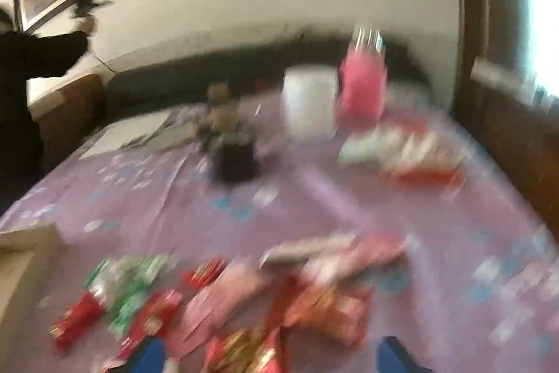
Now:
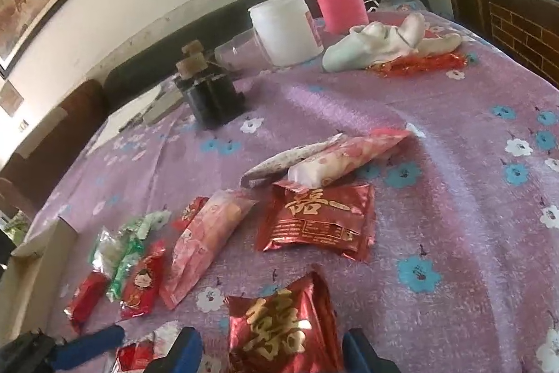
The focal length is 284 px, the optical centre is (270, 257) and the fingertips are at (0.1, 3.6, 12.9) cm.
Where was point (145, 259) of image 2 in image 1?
[155, 306]
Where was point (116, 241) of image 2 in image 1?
[121, 276]
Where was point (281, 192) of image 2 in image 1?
[298, 282]
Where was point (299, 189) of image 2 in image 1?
[314, 284]
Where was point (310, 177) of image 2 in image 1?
[327, 275]
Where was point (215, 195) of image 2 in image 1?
[233, 264]
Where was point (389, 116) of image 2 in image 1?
[391, 227]
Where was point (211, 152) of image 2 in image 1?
[223, 211]
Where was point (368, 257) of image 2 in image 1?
[358, 349]
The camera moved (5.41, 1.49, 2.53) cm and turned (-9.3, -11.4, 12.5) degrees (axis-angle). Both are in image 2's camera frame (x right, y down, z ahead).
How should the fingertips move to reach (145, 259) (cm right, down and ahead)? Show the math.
Same point in image 1: (155, 306)
Lens distortion: small
With the camera's turn undone = (155, 306) rotated by (9.3, 11.4, -12.5) degrees = (225, 274)
Shift in x = 225 - 145 = 80 px
Pixels from centre = 225 - 270 = -45 px
Depth = (focal length * move right - pixels from centre * move ahead) / shift = (284 * 5.41 - (-45) * 2.53) / 80 = (1536.44 - (-113.85)) / 80 = 1650.29 / 80 = 20.6 cm
Right of the camera ≈ -9.7 cm
Down from the camera ≈ 0.2 cm
From the fingertips = (right, down, depth) - fingertips = (-9.7, 0.2, 20.6) - (0.1, 3.6, 12.9) = (-9.8, -3.4, 7.7) cm
If I closed now, would that point be between the fingertips? no
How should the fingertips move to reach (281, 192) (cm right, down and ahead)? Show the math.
Same point in image 1: (298, 282)
Lens distortion: small
With the camera's turn undone = (298, 282) rotated by (9.3, 11.4, -12.5) degrees = (357, 223)
Shift in x = 357 - 281 = 76 px
Pixels from centre = 357 - 270 = 87 px
Depth = (focal length * move right - pixels from centre * move ahead) / shift = (284 * 5.41 - 87 * 2.53) / 76 = (1536.44 - 220.11) / 76 = 1316.33 / 76 = 17.3 cm
Right of the camera = (x - centre x) * depth / focal length = (281 - 270) * 17.3 / 284 = 0.7 cm
Down from the camera = (y - centre y) * depth / focal length = (192 - 257) * 17.3 / 284 = -4.0 cm
From the fingertips = (right, down, depth) - fingertips = (0.7, -4.0, 17.3) - (0.1, 3.6, 12.9) = (0.6, -7.6, 4.4) cm
If I closed now, would that point be between the fingertips? no
